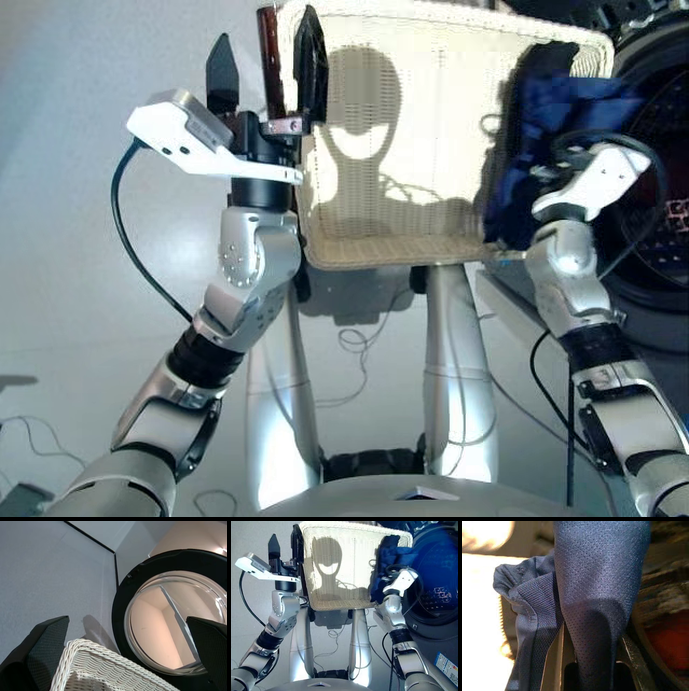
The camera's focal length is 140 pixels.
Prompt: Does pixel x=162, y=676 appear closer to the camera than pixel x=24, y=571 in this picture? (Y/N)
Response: Y

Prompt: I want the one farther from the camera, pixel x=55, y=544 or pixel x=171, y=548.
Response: pixel x=55, y=544

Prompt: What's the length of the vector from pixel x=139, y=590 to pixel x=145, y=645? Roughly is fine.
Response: about 18 centimeters

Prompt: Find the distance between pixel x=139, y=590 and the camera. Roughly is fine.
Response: about 46 centimeters

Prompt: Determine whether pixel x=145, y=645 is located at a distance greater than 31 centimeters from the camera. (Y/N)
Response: Y

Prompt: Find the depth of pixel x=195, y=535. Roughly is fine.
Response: about 89 centimeters

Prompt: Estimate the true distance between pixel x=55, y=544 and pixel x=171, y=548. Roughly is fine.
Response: about 88 centimeters

